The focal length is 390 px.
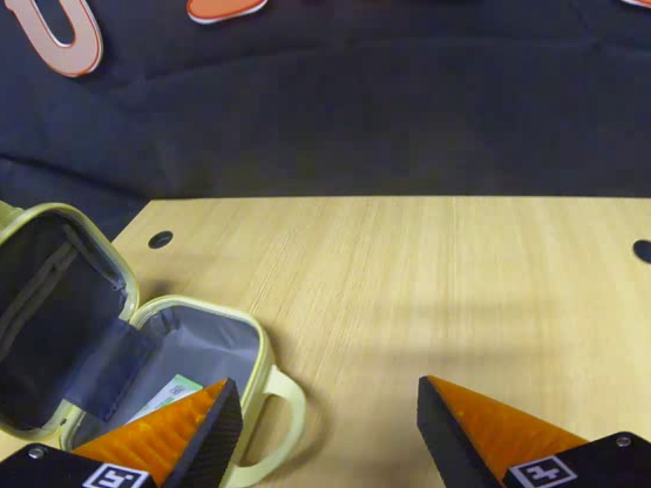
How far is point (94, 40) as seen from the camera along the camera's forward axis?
17.02 inches

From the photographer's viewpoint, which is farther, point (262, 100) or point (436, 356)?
point (262, 100)

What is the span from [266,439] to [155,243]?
0.48 m

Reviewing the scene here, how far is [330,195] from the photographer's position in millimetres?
662

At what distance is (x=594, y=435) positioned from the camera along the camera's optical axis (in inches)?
10.21

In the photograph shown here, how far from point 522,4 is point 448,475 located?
18.64 inches

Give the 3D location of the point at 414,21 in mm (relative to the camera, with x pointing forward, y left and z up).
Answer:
(358, -105, 289)

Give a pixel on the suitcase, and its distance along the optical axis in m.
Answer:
(99, 345), 0.399 m

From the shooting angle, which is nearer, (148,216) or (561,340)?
(561,340)

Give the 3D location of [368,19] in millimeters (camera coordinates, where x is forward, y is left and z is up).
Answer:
(368, -53, 296)

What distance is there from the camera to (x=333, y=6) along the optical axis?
36.1cm

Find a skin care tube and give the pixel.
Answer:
(169, 394)

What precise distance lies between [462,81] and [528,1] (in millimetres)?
153

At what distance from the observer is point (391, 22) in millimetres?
367

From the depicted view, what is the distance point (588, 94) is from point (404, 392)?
0.47 m

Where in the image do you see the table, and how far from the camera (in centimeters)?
(456, 310), 43.2 centimeters

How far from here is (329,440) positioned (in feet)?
1.12

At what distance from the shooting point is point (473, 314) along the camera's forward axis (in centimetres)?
42.2

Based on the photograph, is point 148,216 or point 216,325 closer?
point 216,325

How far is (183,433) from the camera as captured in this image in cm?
10.3
